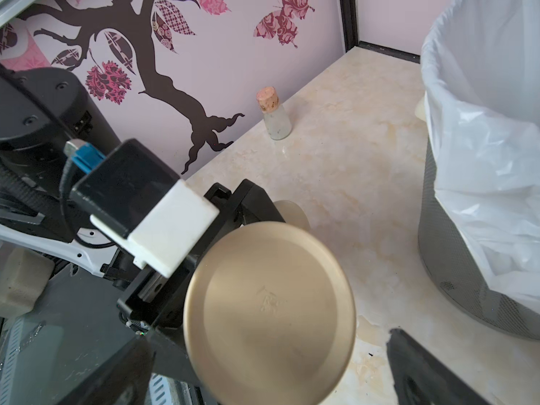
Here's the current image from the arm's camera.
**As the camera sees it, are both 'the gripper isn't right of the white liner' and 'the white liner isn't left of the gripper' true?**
Yes

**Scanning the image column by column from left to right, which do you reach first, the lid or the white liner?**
The lid

